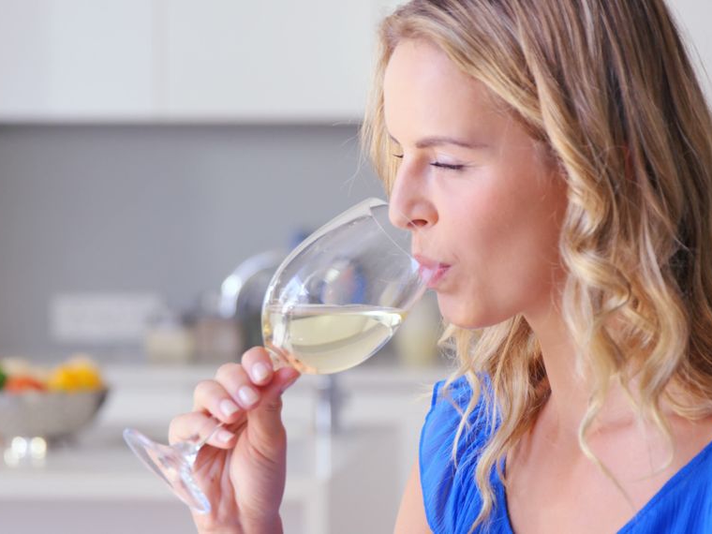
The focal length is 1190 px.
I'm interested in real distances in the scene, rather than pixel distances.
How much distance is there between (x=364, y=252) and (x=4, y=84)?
3.25 metres

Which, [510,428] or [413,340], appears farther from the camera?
[413,340]

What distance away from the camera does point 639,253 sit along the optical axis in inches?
42.5

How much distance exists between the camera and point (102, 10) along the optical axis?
402 cm

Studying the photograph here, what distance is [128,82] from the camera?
402 centimetres

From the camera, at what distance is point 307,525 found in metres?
2.04

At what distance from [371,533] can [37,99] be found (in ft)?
7.29

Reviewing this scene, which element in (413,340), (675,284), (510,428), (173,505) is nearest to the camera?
(675,284)

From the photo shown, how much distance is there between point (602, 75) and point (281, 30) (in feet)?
9.85

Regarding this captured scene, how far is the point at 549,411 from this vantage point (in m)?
1.29

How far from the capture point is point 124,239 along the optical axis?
14.7ft

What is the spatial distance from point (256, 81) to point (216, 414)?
2918 mm

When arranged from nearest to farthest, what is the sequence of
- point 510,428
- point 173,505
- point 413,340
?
point 510,428, point 173,505, point 413,340

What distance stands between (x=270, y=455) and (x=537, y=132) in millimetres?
440

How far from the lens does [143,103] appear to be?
4.04m

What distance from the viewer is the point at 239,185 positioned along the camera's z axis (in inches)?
174

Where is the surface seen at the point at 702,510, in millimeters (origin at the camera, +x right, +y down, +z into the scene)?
(314, 221, 1071)

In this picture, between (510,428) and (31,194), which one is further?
(31,194)

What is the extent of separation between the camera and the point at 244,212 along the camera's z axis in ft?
14.5

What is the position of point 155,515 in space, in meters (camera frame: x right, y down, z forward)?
(-0.36, 0.45, 2.17)

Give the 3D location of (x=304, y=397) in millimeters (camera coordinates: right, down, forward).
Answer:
(-159, 408, 3734)

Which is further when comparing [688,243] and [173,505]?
[173,505]

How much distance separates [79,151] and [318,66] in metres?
1.07
